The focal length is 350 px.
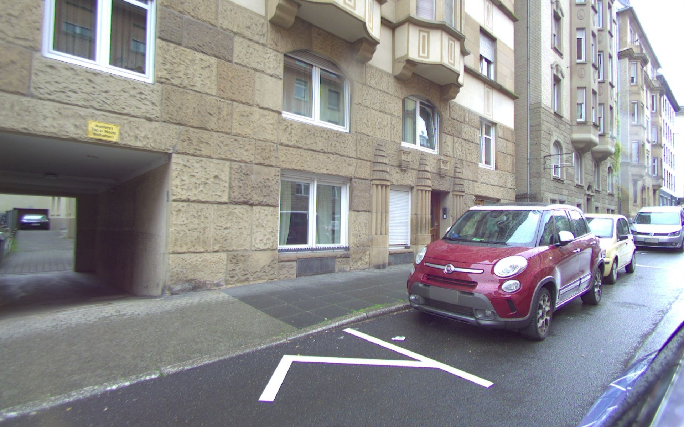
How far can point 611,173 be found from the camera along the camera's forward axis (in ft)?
80.2

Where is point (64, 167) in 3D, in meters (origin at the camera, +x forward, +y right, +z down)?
(7.96, -6.14, -0.92)

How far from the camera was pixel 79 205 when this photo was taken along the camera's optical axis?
12.6 metres

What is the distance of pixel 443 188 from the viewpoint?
11068 millimetres

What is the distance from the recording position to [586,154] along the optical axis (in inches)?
819

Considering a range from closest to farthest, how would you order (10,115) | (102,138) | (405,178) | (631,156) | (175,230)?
(10,115), (102,138), (175,230), (405,178), (631,156)

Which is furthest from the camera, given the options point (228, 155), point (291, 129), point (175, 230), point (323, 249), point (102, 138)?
point (323, 249)

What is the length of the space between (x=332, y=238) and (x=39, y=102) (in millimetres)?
6091

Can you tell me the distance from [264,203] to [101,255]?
25.8 ft

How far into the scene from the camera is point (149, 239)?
6.86m

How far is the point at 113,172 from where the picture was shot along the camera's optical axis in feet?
28.6

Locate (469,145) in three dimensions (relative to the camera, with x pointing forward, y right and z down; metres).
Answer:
(12.10, 4.52, -2.12)

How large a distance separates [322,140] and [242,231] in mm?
2686

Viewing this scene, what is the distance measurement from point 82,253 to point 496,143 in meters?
15.8

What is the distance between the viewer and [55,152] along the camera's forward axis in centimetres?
626

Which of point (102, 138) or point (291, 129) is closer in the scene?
point (102, 138)

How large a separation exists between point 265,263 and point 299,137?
8.63ft

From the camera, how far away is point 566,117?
1880cm

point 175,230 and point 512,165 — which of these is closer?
point 175,230

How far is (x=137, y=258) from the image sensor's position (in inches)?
296

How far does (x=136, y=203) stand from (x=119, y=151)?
2.13 m

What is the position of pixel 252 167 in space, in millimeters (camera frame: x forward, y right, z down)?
(6773, -1627, -770)

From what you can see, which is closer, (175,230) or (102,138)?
(102,138)
